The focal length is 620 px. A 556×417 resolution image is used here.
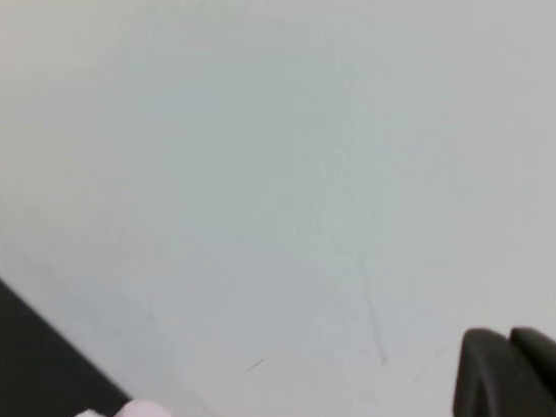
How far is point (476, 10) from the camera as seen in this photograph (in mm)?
600

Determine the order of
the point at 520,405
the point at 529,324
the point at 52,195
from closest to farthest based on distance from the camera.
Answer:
the point at 520,405 < the point at 529,324 < the point at 52,195

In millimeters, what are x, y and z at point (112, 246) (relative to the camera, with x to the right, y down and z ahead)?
(-202, 47, 751)

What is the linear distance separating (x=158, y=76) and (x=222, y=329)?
30.1cm

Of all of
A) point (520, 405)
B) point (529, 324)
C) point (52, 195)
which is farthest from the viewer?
point (52, 195)

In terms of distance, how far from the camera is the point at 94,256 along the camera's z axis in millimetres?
760

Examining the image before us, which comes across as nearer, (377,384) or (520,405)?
(520,405)

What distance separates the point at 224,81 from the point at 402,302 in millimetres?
305

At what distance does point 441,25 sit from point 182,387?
1.611 feet

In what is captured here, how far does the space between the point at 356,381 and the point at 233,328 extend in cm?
14.7

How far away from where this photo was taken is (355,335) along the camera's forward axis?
665 mm

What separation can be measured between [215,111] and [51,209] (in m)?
0.260

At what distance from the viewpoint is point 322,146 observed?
2.149 feet

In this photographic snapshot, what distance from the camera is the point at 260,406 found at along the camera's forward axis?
2.314 feet

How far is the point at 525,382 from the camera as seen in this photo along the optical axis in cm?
9.3

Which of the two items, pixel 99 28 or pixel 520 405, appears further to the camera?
pixel 99 28

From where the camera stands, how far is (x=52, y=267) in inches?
30.74

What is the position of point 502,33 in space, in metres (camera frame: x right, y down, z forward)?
(0.211, -0.166, 0.595)

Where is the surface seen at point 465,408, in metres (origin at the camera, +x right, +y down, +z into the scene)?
(0.033, 0.036, 0.112)

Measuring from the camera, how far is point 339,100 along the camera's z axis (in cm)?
64.6

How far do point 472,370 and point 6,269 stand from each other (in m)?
0.796

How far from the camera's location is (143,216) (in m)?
0.733
